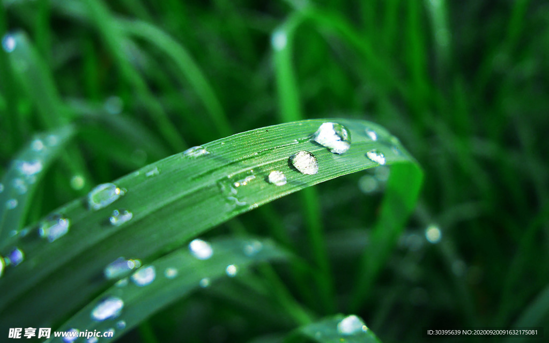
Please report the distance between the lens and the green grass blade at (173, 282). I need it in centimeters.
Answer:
6.0
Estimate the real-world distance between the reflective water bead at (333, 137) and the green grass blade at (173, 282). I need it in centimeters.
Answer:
2.7
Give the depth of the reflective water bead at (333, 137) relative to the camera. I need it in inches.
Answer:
2.1
